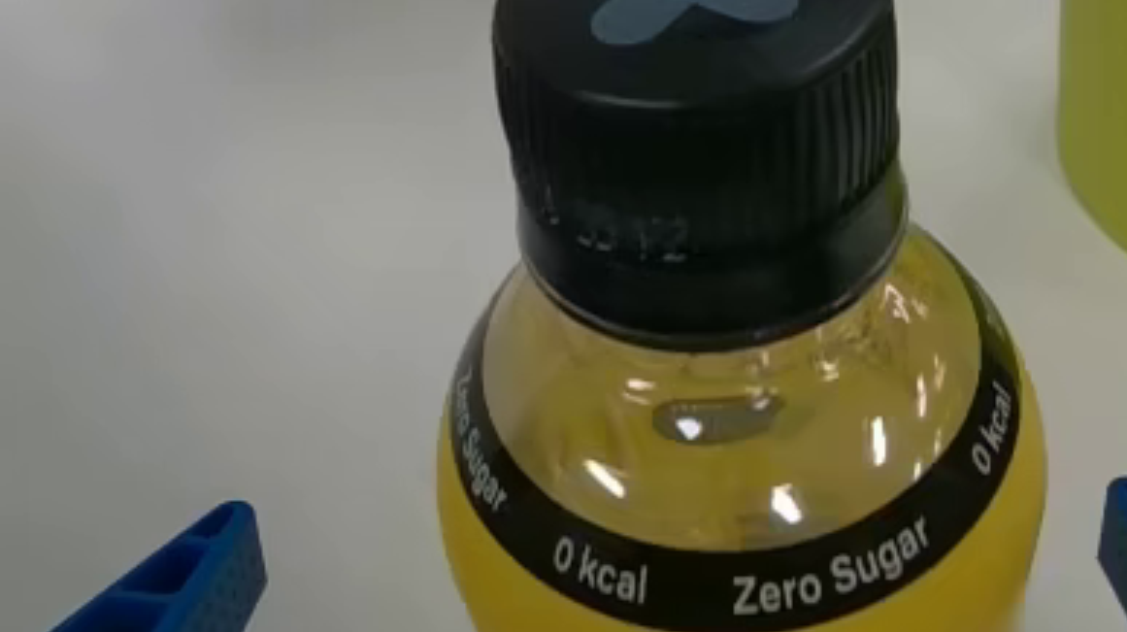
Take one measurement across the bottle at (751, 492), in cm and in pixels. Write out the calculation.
Physical size ≈ 5.6 cm
Opposite edges: (441, 453), (1036, 528)
Apparent size = sqrt((1036 - 441)^2 + (528 - 453)^2) = 600 px
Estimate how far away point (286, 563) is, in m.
0.285
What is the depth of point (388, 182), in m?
0.395
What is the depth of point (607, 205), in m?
0.082
